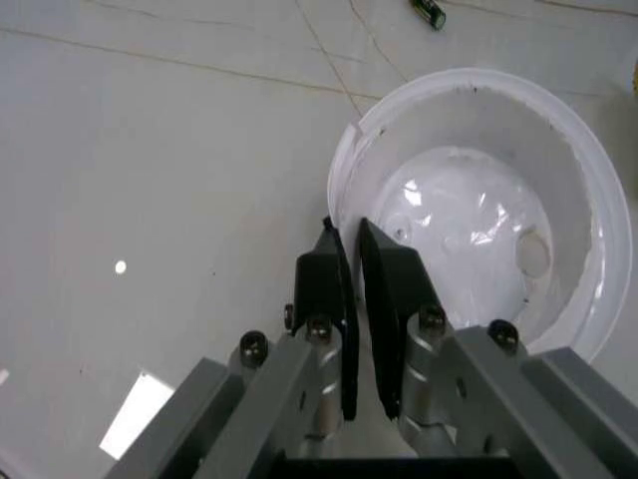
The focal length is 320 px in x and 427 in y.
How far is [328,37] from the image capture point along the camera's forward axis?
21.0 centimetres

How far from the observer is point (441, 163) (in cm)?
16.0

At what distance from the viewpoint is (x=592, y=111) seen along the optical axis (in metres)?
0.186

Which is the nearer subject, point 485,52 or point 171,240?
point 171,240

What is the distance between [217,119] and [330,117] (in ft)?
0.193

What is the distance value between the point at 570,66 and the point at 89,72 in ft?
0.975

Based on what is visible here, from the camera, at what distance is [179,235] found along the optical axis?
0.140 meters

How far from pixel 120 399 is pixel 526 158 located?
19.3cm

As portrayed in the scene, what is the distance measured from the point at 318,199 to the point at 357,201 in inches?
0.72

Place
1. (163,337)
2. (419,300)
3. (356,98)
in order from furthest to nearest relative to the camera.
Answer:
1. (356,98)
2. (163,337)
3. (419,300)

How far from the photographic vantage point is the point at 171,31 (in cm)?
20.4

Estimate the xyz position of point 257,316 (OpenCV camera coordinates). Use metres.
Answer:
(-0.025, 0.024, 0.136)

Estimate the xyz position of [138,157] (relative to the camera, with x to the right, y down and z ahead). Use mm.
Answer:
(-84, -29, 151)

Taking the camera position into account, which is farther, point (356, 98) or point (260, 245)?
point (356, 98)

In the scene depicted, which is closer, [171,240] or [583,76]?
[171,240]

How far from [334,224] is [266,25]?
131 millimetres

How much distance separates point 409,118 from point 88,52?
18.7 cm

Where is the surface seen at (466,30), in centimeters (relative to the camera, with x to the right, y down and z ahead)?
(10.5, -11.0, 22.4)

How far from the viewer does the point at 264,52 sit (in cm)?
19.8

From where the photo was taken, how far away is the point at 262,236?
14.1 cm

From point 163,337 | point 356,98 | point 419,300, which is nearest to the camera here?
point 419,300

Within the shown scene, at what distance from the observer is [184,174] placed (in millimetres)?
148

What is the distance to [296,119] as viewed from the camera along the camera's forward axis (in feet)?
0.557
